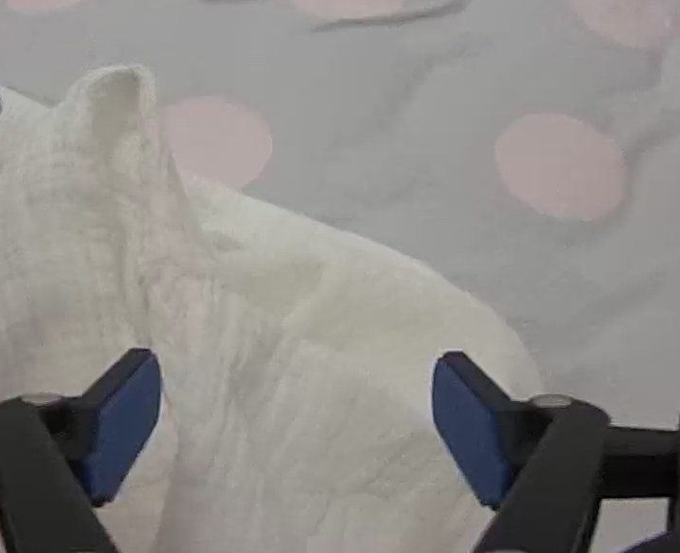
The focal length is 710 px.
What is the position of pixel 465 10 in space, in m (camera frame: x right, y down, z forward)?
(0.077, -0.159, 0.407)

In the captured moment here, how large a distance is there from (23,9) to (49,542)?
0.417 m

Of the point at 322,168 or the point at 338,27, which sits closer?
the point at 322,168

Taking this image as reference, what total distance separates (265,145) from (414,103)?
83mm

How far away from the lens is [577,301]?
310 millimetres

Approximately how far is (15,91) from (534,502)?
1.125ft

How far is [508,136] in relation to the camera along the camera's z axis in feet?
1.173

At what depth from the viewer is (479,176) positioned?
0.344 metres

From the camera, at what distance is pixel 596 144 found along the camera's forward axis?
0.358 metres

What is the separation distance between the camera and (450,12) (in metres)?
0.405

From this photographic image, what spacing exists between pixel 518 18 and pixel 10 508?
1.344 ft

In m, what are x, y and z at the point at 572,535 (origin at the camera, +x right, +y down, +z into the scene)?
(0.023, 0.026, 0.067)

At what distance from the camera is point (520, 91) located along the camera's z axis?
37.5cm

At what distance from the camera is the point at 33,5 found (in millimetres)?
394

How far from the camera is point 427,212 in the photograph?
13.02 inches

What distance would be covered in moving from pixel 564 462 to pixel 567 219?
27.0cm

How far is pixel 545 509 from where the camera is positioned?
72 mm

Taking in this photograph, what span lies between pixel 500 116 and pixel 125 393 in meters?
0.298

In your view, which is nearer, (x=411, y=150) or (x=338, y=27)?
(x=411, y=150)

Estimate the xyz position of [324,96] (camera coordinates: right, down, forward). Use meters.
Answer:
(-0.008, -0.093, 0.364)
